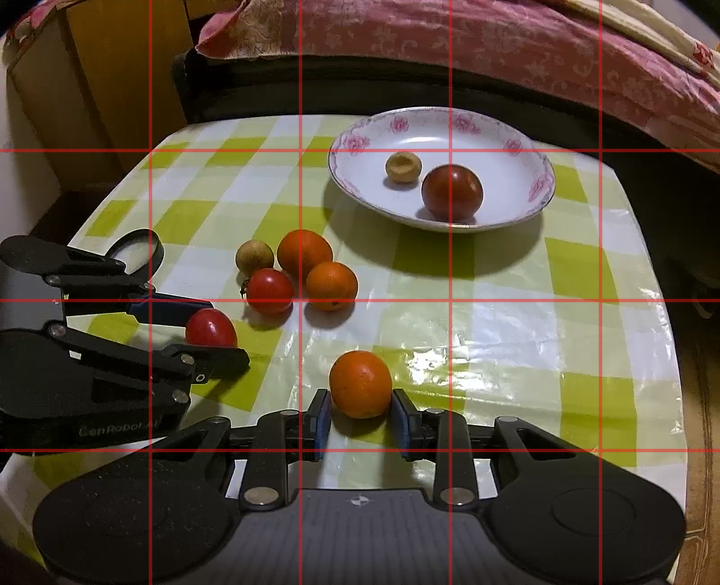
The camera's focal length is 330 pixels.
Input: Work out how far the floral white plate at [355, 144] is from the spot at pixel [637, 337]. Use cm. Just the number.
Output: 27.4
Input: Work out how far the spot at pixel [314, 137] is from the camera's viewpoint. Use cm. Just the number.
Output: 31.7
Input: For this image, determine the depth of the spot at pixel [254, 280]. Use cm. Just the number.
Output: 19.2
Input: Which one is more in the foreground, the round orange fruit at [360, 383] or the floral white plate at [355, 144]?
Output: round orange fruit
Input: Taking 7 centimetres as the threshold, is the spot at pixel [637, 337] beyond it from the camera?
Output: Yep.
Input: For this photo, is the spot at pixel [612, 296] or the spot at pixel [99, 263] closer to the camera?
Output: spot at pixel [99, 263]
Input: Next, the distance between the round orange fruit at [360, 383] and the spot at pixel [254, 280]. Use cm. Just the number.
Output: 9.7
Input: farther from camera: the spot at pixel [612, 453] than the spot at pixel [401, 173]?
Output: Nope.
